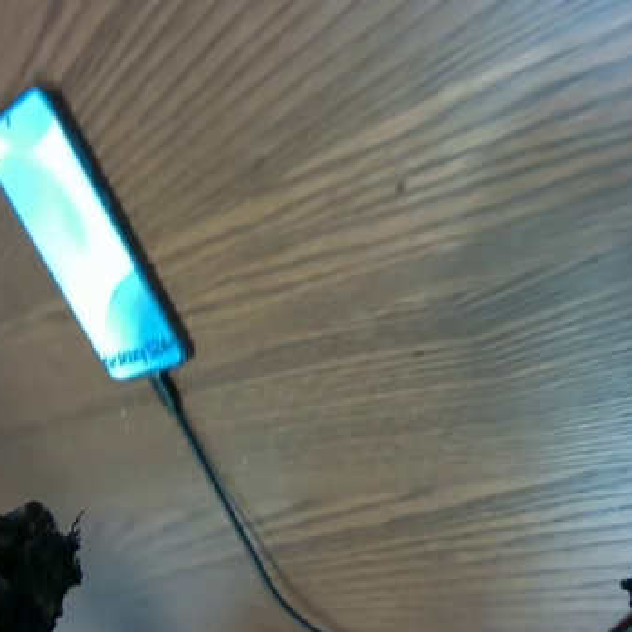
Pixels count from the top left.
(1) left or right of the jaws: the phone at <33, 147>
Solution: Left
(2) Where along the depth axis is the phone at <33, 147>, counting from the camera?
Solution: 0.303 m
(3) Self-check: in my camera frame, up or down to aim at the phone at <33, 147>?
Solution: Up
